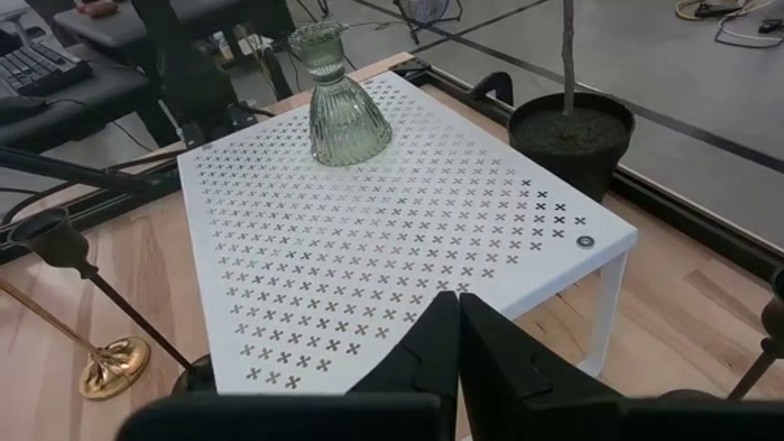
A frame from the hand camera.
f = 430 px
**Should the camera swing right or left to bring the gold holder at 118,364 toward the centre of the view?**
left

**If the thin stem at 569,111 switched sides relative to the gripper, would it end up on the camera's right?**
no

